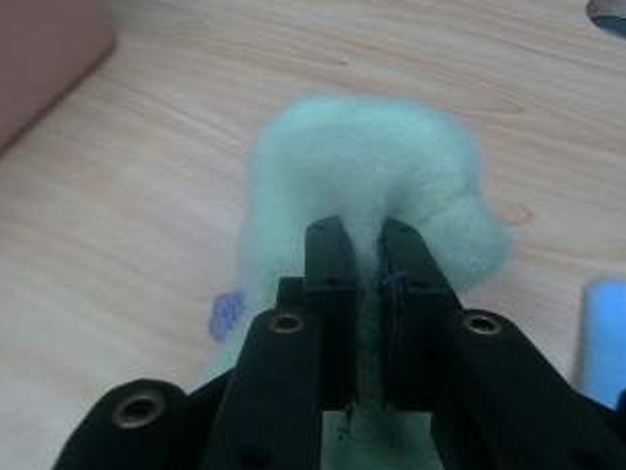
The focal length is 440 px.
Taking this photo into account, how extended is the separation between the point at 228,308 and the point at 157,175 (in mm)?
84

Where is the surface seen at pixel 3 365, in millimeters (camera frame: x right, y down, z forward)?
(-122, 51, 172)

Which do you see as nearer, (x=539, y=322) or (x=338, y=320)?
(x=338, y=320)

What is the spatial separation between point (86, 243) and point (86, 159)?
50mm

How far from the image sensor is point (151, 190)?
212mm

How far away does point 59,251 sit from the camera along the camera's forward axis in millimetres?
197

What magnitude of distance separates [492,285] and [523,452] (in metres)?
0.141

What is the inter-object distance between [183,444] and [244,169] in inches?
6.78

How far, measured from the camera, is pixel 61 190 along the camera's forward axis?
0.215m

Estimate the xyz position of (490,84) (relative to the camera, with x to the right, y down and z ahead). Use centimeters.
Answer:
(9.6, -8.2, 23.8)

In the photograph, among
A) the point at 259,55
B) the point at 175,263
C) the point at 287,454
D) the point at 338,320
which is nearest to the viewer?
the point at 287,454

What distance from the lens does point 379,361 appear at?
89 mm

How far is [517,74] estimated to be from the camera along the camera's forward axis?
24.1 cm

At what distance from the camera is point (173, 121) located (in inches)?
9.24

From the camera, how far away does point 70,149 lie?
227 mm

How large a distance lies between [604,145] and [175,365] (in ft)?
0.723

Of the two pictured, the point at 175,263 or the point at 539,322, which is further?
the point at 175,263

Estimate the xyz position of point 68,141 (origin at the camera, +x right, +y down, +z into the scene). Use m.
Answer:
(-0.128, -0.049, 0.231)

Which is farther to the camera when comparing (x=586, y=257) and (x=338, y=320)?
(x=586, y=257)

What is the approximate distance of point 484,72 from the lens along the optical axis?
0.243 m

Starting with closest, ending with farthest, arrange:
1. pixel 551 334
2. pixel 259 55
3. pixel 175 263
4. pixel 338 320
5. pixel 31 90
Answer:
pixel 338 320, pixel 551 334, pixel 175 263, pixel 31 90, pixel 259 55

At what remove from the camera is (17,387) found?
0.167 metres

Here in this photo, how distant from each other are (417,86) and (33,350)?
220 millimetres
